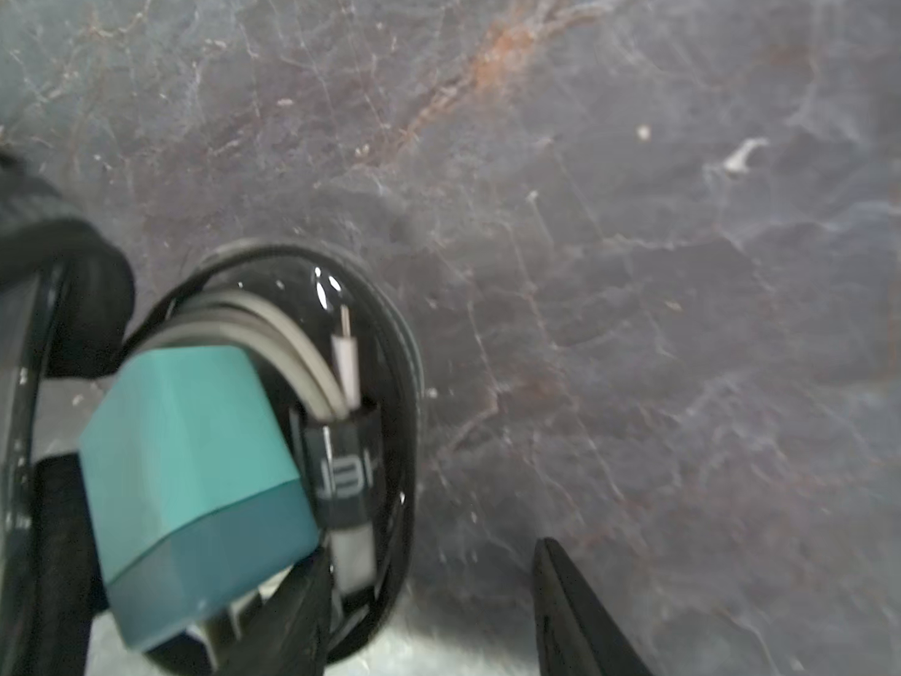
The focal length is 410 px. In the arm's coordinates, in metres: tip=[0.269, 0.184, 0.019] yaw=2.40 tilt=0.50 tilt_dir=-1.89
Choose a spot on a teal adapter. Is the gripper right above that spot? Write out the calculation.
Teal adapter: pixel (204, 522)
Going straight down, the gripper lands at: (436, 557)
Offset right in the image ~ -0.033 m
Offset up in the image ~ 0.023 m
Image right, in the arm's axes = (cos(yaw), sin(yaw)) = (cos(2.40), sin(2.40)) = (-0.737, 0.675)
Image up, in the arm's axes = (-sin(yaw), cos(yaw)) = (-0.675, -0.737)
Move = offset right * image right + offset up * image up = -0.033 * (-0.737, 0.675) + 0.023 * (-0.675, -0.737) = (0.009, -0.039) m
Target = tip + move = (0.269, 0.184) + (0.009, -0.039) = (0.278, 0.145) m
Length of the move = sqrt(0.009**2 + (-0.039)**2) = 0.040 m
Lined up (within 0.02 m)? 0.040 >= 0.02, so no
